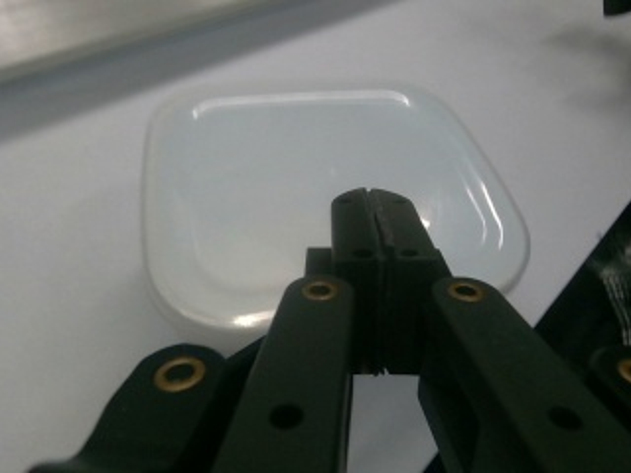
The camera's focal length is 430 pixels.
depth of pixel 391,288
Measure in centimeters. roughly 8.4 cm
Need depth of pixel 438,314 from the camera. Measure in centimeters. roughly 7.2 cm
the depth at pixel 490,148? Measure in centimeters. roughly 27.0 cm
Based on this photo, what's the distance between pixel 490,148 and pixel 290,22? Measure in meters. roughly 0.191 m
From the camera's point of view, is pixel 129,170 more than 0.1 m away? yes
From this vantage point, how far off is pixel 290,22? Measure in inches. roughly 13.6 in
